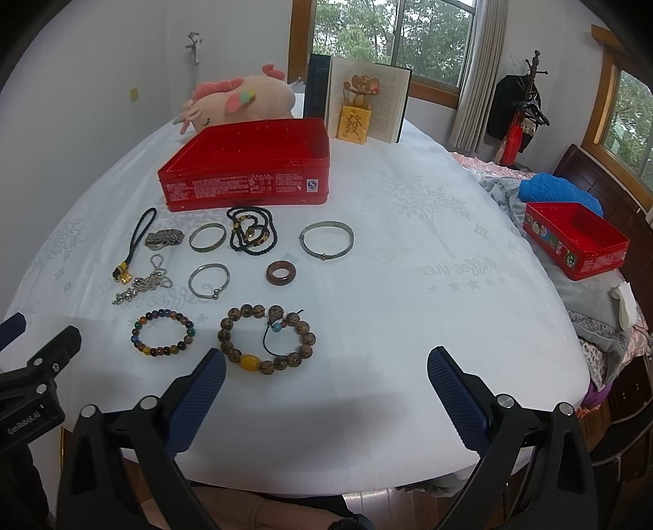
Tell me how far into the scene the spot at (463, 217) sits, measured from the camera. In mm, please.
About 347 mm.
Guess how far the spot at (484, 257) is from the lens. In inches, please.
11.4 in from the camera.
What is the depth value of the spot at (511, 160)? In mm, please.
Depth: 1666 mm.
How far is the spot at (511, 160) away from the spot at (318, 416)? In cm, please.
It's about 259.5 cm.
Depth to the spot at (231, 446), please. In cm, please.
Maybe 14.1 cm.
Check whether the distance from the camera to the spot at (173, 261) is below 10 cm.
no
